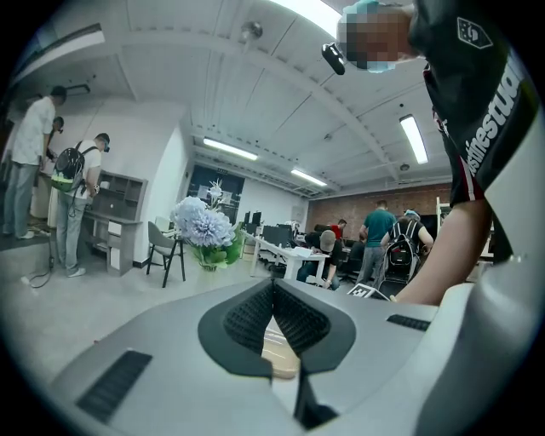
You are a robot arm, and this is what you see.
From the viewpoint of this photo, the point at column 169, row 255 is one hundred thirty-eight centimetres away.
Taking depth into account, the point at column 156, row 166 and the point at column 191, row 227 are two hundred thirty-one centimetres apart.
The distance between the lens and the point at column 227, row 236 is twenty-five centimetres.
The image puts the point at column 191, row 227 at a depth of nineteen centimetres.
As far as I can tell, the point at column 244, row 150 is two hundred sixty-three centimetres from the camera.
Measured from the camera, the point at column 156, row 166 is one hundred fifty-four centimetres away.
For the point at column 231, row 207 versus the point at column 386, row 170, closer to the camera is the point at column 386, row 170.
